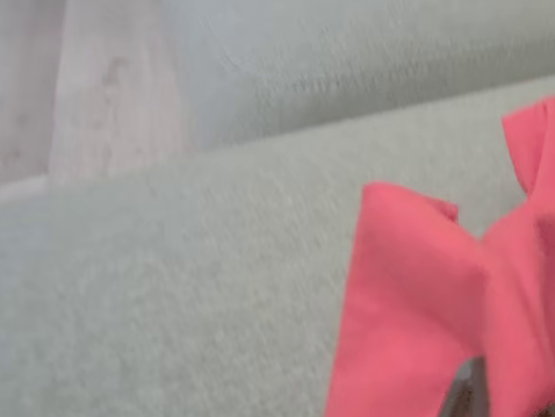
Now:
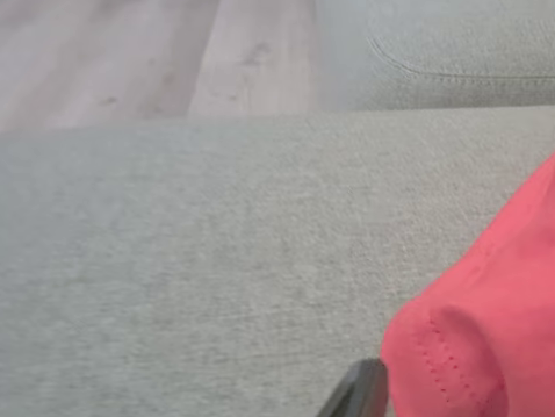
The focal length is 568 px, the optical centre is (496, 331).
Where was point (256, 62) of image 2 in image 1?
[116, 80]
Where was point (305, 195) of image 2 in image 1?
[146, 289]
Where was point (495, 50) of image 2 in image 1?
[356, 45]
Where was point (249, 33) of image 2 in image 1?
[102, 48]
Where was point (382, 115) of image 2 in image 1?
[230, 159]
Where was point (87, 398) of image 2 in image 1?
out of view
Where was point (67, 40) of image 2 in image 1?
out of view
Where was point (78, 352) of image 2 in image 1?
out of view
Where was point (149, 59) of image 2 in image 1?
out of view
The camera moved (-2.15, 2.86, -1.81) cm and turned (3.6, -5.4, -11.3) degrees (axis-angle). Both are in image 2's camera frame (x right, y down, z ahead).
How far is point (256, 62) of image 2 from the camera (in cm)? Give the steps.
Match in image 1: (116, 80)
Lens distortion: too large to triangulate
Estimated depth ≈ 122.5 cm
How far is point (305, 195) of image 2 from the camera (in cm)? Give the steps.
Match in image 1: (146, 289)
Lens distortion: too large to triangulate
Estimated depth ≈ 21.2 cm
